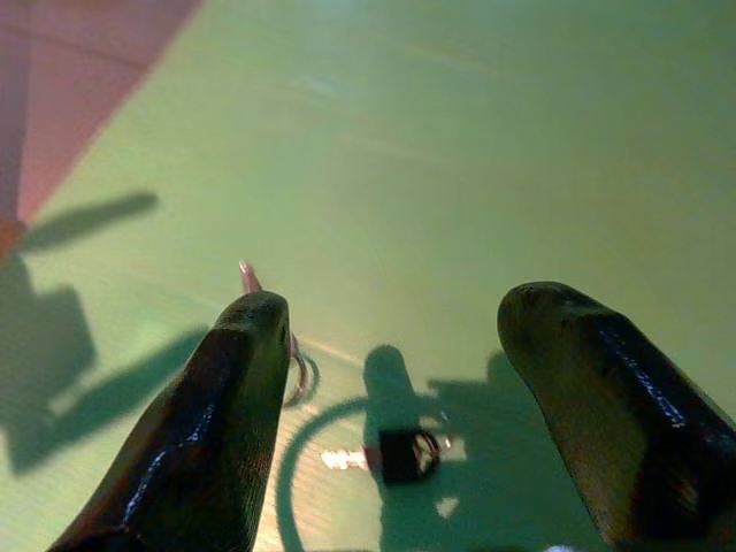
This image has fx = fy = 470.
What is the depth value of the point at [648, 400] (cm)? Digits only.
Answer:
6
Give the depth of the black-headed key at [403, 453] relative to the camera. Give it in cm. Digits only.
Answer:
17
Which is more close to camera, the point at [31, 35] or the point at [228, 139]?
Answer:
point at [228, 139]
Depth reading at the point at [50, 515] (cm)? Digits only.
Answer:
16
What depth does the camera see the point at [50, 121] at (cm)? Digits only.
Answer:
24
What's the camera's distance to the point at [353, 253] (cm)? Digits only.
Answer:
20
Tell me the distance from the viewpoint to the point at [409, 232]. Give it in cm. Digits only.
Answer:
20
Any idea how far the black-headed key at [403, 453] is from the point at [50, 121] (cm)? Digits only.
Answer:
24
